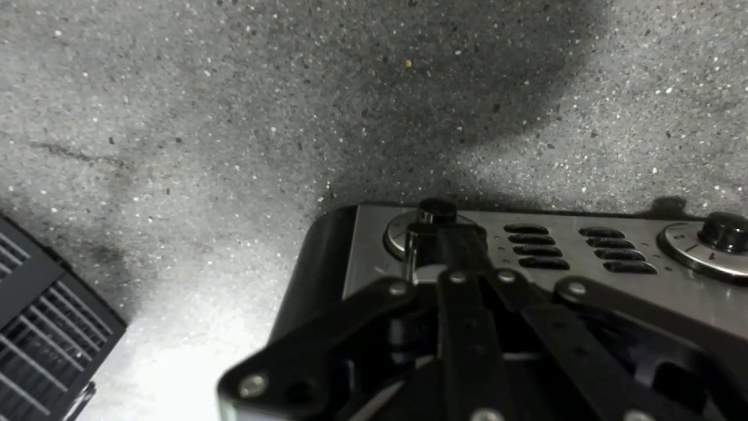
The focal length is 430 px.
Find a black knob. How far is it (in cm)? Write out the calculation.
Pixel: (723, 233)
Opposite edges: (723, 212), (723, 250)
Apparent size = 250 - 212 = 38 px
True size: about 1.9 cm
Depth = focal length * true size / apparent size = 430 * 1.9 / 38 = 21.5 cm
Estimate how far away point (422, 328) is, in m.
0.124
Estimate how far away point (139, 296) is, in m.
0.296
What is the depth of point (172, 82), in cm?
22.1
